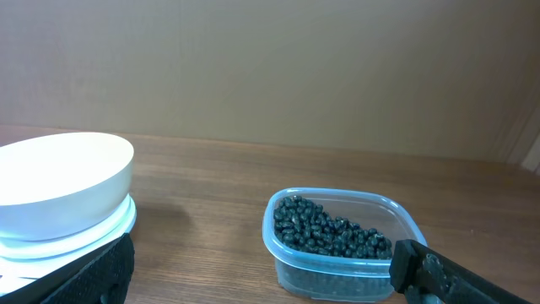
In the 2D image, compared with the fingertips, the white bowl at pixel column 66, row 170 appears higher.
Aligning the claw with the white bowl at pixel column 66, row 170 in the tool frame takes 27.7 centimetres left and 10.6 centimetres down.
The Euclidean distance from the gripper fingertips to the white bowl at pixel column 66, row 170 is 39.1 centimetres.
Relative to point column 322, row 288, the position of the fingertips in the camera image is higher.
